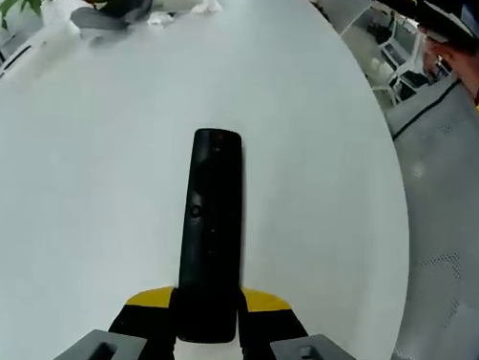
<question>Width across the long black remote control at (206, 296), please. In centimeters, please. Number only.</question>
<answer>3.7</answer>
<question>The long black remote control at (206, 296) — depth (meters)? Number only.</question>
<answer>0.107</answer>
